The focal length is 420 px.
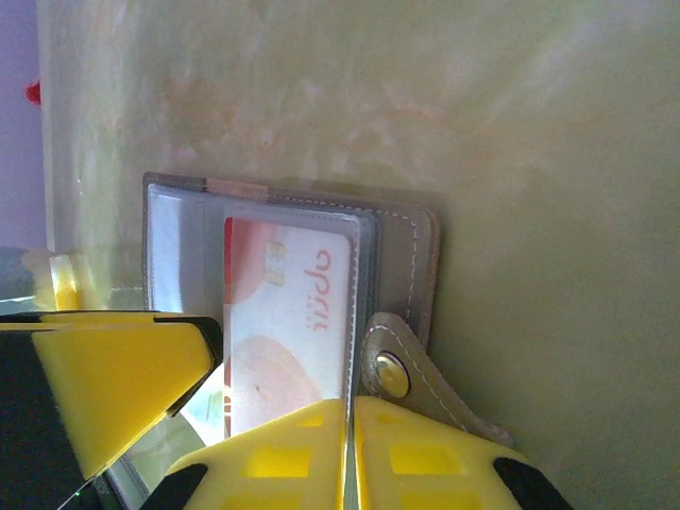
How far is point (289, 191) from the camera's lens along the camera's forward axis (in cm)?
12.2

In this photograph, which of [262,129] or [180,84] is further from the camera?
[180,84]

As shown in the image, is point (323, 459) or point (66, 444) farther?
point (66, 444)

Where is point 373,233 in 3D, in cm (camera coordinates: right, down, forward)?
(0.7, -0.5, 9.1)

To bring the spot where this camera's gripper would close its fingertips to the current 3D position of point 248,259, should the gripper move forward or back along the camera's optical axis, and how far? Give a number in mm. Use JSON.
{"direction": "forward", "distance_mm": 24}

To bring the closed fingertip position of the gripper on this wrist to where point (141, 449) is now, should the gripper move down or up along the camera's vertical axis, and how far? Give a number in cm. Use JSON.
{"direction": "down", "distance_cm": 8.0}

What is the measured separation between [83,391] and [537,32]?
0.118m

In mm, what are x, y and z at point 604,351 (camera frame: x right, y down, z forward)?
(41, 15, 64)

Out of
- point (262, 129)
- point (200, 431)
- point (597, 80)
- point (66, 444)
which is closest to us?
point (597, 80)

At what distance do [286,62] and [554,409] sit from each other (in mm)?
110

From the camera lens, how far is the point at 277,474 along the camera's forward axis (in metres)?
0.072

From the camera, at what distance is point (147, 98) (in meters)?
0.205

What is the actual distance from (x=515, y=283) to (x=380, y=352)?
30mm

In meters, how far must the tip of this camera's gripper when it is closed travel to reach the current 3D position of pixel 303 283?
0.033

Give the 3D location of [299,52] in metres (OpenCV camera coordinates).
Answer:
(-0.012, -0.057, 0.115)

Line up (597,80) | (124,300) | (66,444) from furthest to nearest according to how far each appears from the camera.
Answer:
(124,300)
(66,444)
(597,80)

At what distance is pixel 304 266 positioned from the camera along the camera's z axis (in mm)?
101

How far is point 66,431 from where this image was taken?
0.300 ft

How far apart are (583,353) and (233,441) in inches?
2.37

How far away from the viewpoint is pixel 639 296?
0.198 feet

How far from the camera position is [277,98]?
0.124 meters

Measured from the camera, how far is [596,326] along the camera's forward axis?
65 millimetres

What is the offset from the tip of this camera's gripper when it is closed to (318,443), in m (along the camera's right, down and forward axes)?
(-0.006, -0.005, -0.023)

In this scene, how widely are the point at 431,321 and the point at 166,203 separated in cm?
12.0

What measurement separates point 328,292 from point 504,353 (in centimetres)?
4.0

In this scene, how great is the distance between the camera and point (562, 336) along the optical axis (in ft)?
0.224

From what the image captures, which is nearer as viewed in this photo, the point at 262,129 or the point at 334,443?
the point at 334,443
